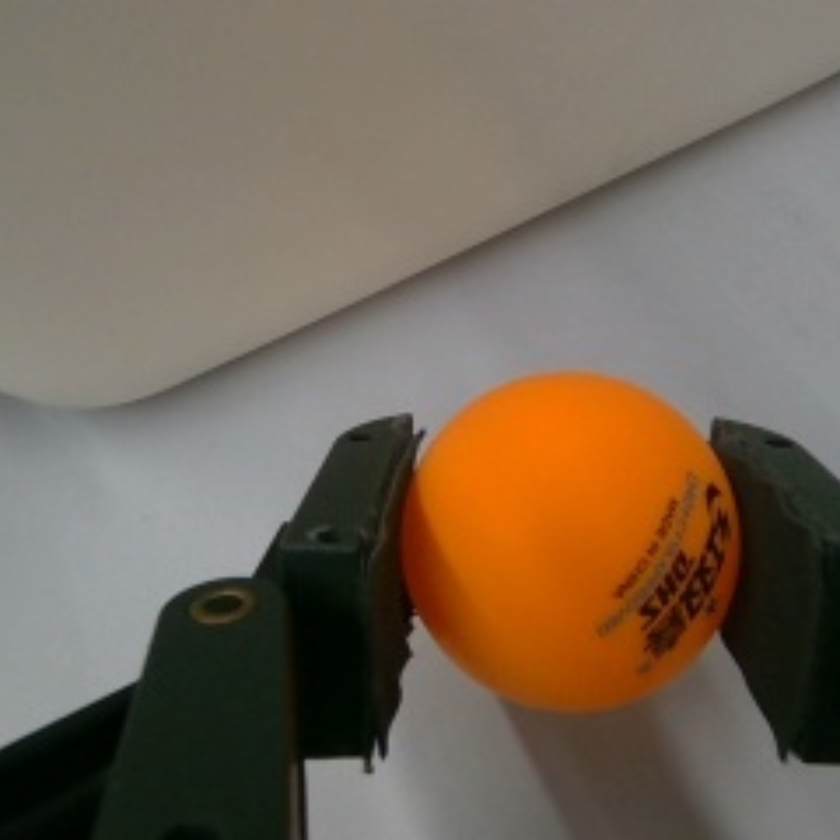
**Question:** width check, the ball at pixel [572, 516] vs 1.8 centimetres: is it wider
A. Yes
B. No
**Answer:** A.

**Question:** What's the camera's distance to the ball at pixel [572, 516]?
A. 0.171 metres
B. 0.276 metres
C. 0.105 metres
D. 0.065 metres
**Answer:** D.

